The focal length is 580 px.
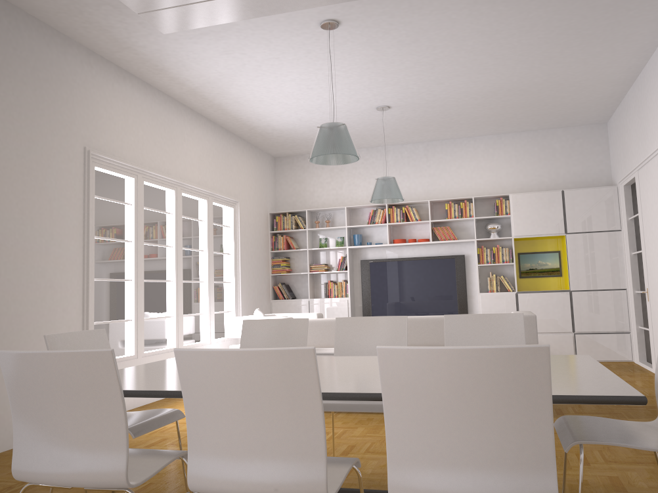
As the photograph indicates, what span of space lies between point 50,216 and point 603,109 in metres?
7.11

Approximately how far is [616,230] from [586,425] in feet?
21.6

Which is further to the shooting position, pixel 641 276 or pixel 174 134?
pixel 641 276

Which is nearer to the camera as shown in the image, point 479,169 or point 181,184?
point 181,184

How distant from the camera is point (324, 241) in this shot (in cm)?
973

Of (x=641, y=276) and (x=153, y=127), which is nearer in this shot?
(x=153, y=127)

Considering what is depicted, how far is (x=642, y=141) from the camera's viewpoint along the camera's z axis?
6810 millimetres

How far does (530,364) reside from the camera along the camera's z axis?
1573 mm

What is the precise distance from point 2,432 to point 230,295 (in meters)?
4.14

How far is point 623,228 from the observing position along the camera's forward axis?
8.05m

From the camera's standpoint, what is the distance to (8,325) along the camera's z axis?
4.48m

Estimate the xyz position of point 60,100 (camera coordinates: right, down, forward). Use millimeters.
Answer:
(-2377, -1292, 5141)

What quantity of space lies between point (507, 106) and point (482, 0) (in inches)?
123

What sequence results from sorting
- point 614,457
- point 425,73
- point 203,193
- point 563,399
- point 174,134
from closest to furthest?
point 563,399
point 614,457
point 425,73
point 174,134
point 203,193

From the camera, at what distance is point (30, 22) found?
4839mm

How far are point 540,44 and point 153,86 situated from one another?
165 inches

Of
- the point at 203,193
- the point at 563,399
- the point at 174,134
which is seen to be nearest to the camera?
the point at 563,399

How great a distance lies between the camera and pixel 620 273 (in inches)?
323

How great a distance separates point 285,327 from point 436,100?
4.56 metres

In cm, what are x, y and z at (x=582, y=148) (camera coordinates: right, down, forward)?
(385, -150, 881)

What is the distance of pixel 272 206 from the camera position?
994 centimetres

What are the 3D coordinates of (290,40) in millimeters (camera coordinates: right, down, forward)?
(-366, -1965, 5507)

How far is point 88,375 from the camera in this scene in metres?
1.96
